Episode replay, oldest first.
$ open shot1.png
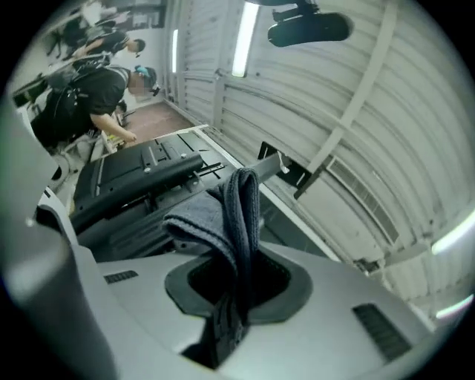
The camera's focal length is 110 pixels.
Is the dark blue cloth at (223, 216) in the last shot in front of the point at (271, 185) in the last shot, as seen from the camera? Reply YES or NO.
YES
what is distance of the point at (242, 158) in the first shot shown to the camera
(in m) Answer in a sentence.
From the lens, the point at (242, 158) in the first shot shown is about 1.98m away.
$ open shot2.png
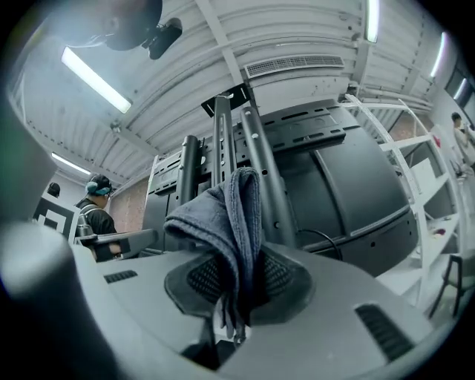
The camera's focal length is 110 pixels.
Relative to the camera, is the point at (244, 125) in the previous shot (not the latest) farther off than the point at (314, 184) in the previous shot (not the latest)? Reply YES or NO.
YES
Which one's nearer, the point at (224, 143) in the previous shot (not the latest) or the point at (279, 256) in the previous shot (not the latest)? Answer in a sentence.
Comparing the point at (224, 143) in the previous shot (not the latest) and the point at (279, 256) in the previous shot (not the latest), the smaller distance from the camera belongs to the point at (279, 256) in the previous shot (not the latest).
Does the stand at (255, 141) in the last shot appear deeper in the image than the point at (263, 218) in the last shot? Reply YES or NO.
YES
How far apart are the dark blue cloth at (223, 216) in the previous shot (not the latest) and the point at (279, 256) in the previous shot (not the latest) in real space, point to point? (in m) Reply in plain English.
Straight-line distance, the dark blue cloth at (223, 216) in the previous shot (not the latest) to the point at (279, 256) in the previous shot (not the latest): 0.05m.
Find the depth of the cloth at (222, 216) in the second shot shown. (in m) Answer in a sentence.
The depth at the cloth at (222, 216) in the second shot shown is 0.09m.
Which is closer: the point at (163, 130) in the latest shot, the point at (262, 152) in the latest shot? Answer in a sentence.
When the point at (163, 130) in the latest shot and the point at (262, 152) in the latest shot are compared by distance to the camera, the closer is the point at (262, 152) in the latest shot.
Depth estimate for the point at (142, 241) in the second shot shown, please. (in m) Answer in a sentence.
Looking through the camera, the point at (142, 241) in the second shot shown is about 0.13m away.
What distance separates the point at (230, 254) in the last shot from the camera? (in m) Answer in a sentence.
The distance from the camera to the point at (230, 254) in the last shot is 0.07m.
